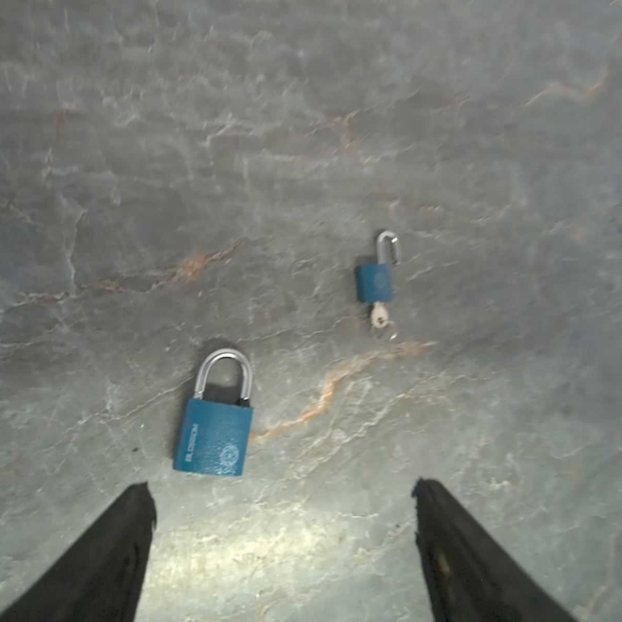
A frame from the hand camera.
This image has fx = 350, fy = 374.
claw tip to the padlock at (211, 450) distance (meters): 0.099
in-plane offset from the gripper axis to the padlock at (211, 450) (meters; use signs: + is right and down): [-0.033, 0.058]
